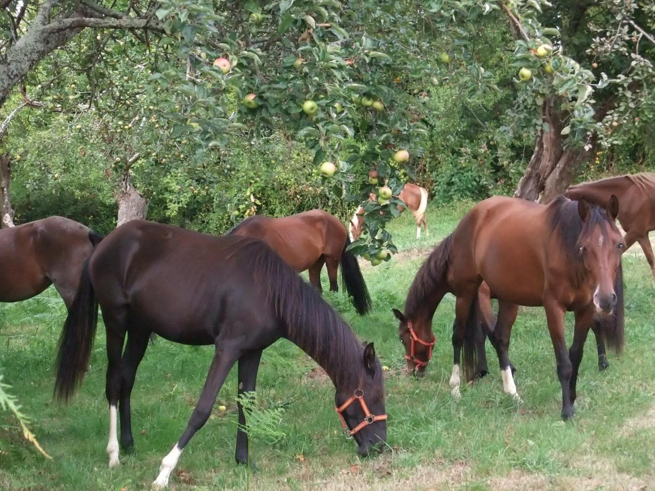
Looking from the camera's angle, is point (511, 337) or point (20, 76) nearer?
point (20, 76)

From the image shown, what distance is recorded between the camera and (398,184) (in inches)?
165

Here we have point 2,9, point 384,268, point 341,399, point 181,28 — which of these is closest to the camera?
point 181,28

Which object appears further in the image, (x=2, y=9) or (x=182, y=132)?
(x=2, y=9)

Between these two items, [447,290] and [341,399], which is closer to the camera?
[341,399]

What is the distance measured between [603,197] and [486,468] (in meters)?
5.78

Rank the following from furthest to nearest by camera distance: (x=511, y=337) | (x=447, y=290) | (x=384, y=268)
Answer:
(x=384, y=268)
(x=511, y=337)
(x=447, y=290)

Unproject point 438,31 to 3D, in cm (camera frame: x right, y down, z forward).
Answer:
(75, -145, 478)

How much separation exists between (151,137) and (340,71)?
557cm

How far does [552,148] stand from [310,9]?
6648mm

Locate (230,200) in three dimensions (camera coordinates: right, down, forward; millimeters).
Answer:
(-1515, -707, 10950)

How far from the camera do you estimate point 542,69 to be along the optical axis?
13.1 ft

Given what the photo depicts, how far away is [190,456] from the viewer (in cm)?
455

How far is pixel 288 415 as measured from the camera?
5360 millimetres

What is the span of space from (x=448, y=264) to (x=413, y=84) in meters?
1.84

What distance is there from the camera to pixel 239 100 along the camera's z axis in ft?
13.7

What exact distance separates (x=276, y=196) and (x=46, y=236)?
14.3 meters

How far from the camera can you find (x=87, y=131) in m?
10.7

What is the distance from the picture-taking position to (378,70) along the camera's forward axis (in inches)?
167

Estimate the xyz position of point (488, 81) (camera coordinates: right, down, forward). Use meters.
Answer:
(0.97, -0.99, 4.25)

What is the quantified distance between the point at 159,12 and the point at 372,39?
55.2 inches

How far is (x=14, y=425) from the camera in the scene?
14.6 ft

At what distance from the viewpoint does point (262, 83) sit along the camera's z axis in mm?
3892
